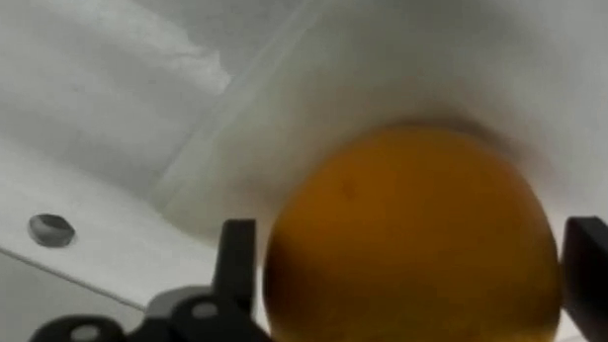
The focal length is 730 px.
Q: What's the z-distance of pixel [388, 25] from the camera?
A: about 15.6 cm
Q: What's the z-distance of pixel [586, 207] from the camera?
A: about 18.5 cm
Q: What's the z-distance of pixel [280, 314] from the camera?
A: about 15.3 cm
Q: What's the z-distance of pixel [10, 33] from the camera?
A: about 16.0 cm
